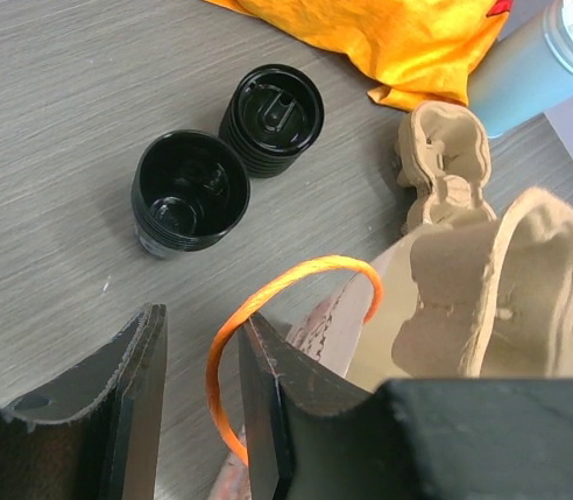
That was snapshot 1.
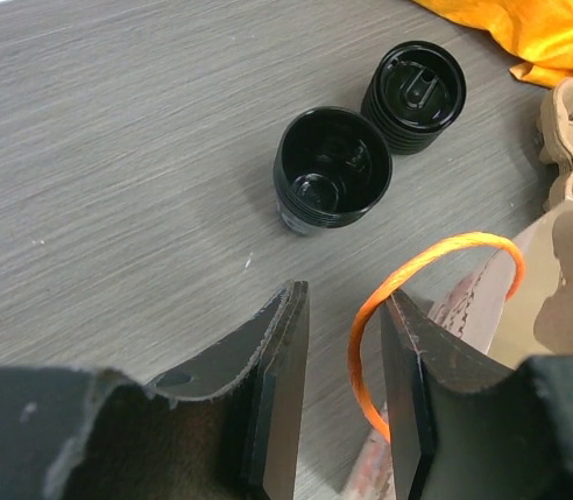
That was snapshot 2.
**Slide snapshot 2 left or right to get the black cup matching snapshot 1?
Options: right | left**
left

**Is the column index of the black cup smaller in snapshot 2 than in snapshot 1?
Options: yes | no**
no

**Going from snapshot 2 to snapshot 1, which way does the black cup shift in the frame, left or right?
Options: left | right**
left

